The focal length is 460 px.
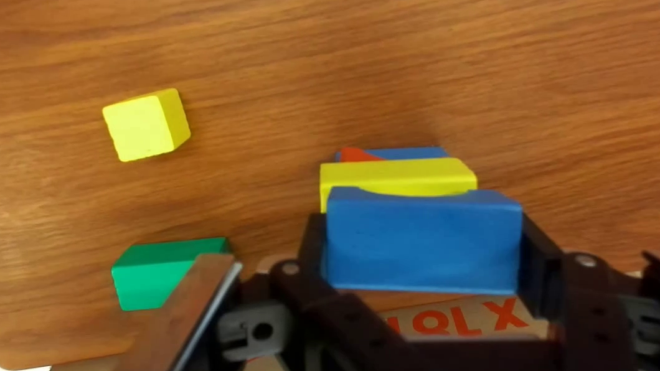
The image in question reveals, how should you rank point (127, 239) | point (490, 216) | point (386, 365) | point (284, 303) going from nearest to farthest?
point (386, 365) < point (284, 303) < point (490, 216) < point (127, 239)

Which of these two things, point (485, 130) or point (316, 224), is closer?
point (316, 224)

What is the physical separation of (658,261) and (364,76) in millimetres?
170

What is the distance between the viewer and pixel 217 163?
27.1 centimetres

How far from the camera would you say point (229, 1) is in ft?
0.789

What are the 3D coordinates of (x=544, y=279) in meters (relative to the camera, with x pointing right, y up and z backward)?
(0.062, -0.027, -0.132)

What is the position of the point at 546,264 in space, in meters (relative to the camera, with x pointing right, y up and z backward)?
(0.062, -0.023, -0.130)

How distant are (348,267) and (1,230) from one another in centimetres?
25.0

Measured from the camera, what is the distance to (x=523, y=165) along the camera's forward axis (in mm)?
268

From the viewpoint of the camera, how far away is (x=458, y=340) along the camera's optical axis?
0.317 ft

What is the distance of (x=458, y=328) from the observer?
0.285 meters

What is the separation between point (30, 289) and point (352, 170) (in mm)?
242

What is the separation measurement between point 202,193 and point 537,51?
8.17 inches

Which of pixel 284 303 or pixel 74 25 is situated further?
pixel 74 25

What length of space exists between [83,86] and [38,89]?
2.6 centimetres

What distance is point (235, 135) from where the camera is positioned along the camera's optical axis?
0.869 ft

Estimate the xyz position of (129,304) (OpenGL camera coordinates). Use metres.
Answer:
(-0.115, -0.068, -0.265)

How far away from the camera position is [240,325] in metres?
0.112

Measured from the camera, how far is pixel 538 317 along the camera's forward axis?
0.137 meters

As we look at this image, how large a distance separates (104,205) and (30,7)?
0.374 ft

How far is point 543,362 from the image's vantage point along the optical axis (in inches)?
3.48

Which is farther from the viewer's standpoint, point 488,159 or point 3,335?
point 3,335

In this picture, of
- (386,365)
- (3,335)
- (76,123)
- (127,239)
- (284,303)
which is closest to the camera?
(386,365)
